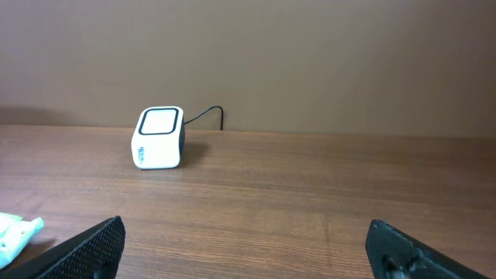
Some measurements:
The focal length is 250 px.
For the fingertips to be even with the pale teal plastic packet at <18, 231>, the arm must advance 16 cm.
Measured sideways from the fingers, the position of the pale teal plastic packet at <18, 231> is 28 cm to the left.
